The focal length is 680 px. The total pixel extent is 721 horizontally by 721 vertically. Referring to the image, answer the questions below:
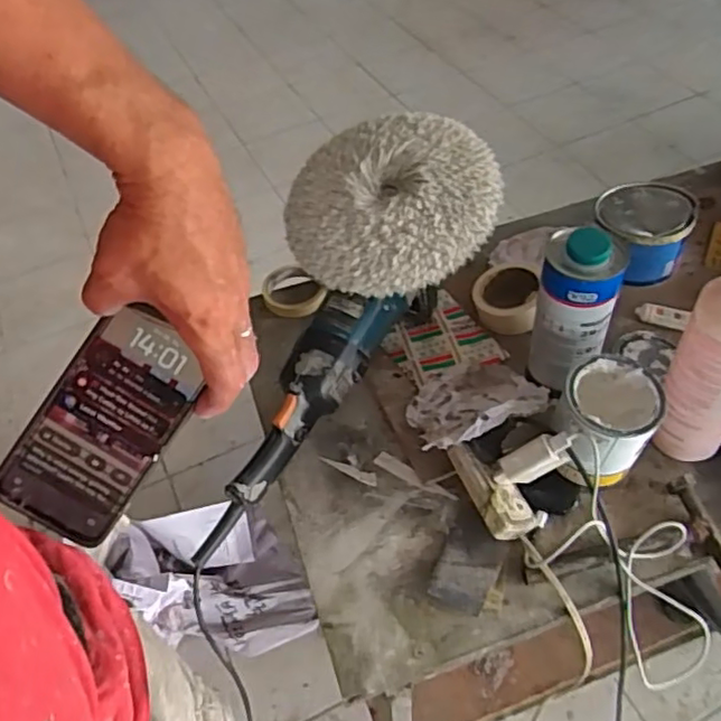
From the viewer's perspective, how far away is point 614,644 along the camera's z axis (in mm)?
1162

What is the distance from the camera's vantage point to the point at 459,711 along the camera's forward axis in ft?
3.602

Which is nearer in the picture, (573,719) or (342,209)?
(342,209)

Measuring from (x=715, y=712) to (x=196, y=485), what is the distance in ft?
3.825

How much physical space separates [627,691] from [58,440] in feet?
3.961

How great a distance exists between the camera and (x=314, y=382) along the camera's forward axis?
79.7 centimetres

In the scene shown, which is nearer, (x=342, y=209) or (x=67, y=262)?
(x=342, y=209)

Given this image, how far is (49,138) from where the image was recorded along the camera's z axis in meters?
2.583

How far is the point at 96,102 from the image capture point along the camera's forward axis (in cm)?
32.8

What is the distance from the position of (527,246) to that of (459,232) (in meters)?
0.328

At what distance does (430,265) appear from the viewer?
0.759 m

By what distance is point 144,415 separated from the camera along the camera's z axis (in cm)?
45.0

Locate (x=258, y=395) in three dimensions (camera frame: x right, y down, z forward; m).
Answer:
(-0.139, 0.048, 0.919)

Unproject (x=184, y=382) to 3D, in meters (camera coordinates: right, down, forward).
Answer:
(-0.117, 0.015, 0.449)

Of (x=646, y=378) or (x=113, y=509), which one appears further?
(x=646, y=378)

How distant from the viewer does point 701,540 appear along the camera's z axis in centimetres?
73.1

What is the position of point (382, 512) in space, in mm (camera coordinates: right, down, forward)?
(25, 176, 782)

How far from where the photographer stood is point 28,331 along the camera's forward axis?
2061mm

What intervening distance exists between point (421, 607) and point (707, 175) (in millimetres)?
931

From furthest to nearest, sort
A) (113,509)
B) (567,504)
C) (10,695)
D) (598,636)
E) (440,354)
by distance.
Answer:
(598,636), (440,354), (567,504), (113,509), (10,695)

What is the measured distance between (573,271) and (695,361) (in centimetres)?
15.3

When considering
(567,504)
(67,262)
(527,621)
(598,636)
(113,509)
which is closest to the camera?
(113,509)

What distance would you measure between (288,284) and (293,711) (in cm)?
79.8
